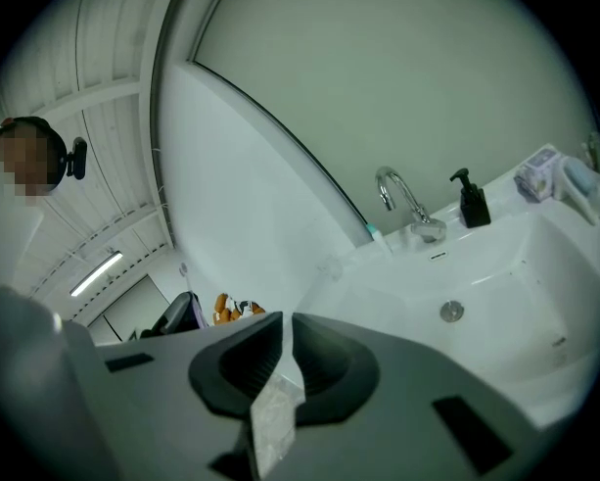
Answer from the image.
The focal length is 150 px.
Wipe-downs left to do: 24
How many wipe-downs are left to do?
There are 24 wipe-downs left to do.

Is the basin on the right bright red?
No, the basin is white.

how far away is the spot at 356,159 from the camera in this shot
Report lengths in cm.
54.7 cm.

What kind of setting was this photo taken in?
A washroom area with a sink

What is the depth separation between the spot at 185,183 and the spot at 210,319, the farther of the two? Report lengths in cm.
170.7 cm.

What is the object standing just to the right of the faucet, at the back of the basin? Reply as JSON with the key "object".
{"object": "black pump bottle"}

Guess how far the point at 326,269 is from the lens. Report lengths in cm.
60.2 cm.

